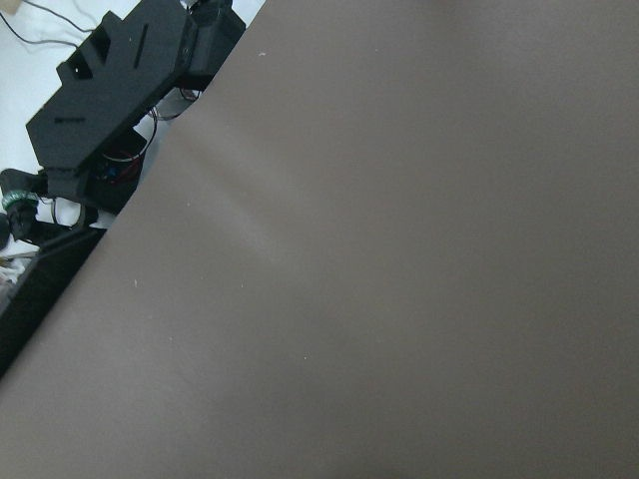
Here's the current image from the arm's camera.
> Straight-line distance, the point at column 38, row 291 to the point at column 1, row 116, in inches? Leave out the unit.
18.7
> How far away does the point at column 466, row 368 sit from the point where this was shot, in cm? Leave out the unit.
34.3
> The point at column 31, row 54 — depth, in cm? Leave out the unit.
80.5
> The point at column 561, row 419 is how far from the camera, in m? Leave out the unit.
0.314
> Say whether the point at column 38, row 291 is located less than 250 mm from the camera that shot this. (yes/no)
No.
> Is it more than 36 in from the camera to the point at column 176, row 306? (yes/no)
No.
